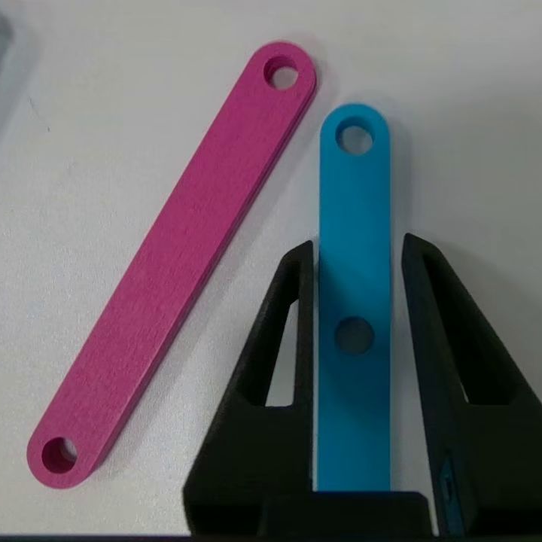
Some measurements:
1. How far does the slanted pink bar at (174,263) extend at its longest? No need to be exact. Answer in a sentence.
I'd put the slanted pink bar at (174,263) at 5 inches.
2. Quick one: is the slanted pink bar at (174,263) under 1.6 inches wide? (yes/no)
Yes.
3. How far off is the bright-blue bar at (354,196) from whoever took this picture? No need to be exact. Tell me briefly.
Around 5 inches.
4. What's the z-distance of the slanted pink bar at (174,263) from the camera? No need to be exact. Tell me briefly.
Depth: 5 inches.
